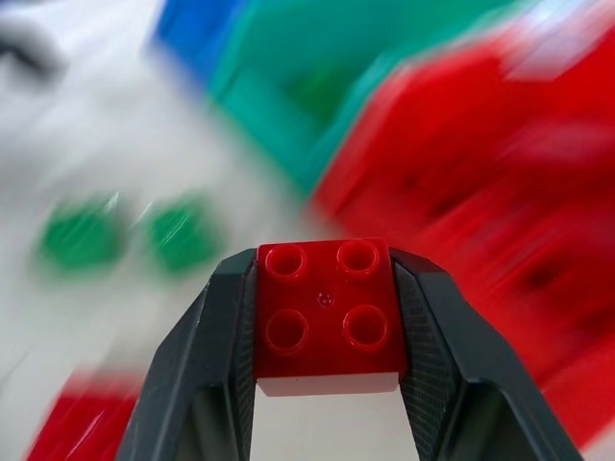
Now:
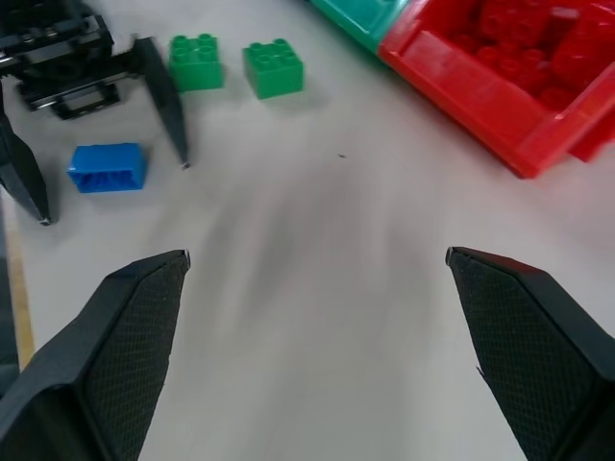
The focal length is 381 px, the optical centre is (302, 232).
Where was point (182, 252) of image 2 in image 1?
on the gripper
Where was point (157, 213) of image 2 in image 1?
out of view
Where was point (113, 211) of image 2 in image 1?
out of view
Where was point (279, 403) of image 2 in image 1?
out of view
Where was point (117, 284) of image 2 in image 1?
on the gripper
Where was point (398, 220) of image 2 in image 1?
out of view
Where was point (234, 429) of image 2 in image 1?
out of view
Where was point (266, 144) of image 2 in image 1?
hidden
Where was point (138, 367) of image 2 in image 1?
on the gripper
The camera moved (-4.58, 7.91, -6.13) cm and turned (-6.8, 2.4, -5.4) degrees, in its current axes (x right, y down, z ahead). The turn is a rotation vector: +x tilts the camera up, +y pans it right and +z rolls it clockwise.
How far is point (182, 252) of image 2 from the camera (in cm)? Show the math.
Same point in image 1: it moves with the camera, so can't triangulate
Depth ≈ 10.0 cm
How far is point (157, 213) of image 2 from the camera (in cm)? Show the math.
Same point in image 1: out of view, so can't triangulate
Depth ≈ 19.0 cm
